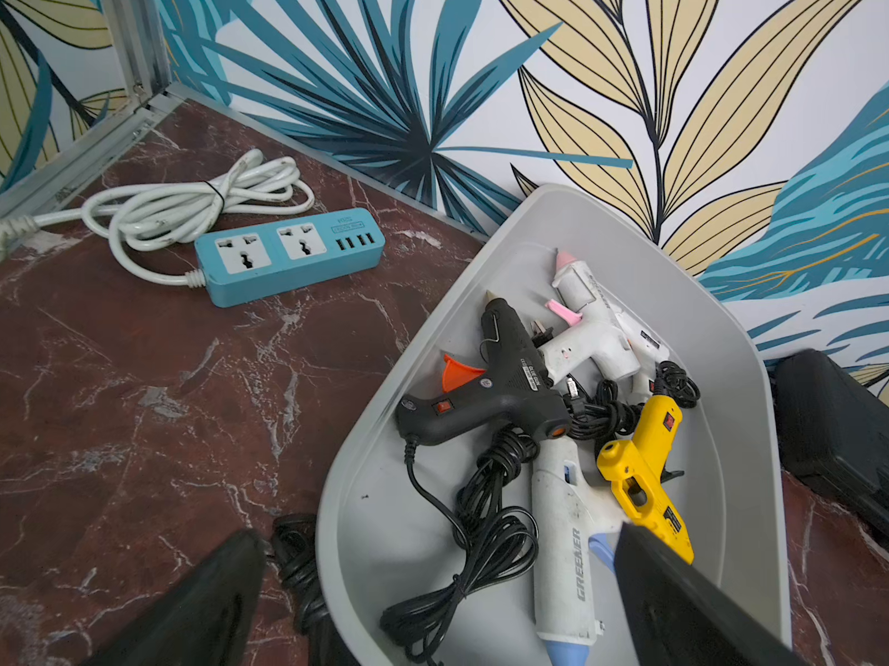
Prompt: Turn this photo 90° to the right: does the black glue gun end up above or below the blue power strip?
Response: below

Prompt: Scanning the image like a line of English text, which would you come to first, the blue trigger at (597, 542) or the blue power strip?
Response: the blue power strip

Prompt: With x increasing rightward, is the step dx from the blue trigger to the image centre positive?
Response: no

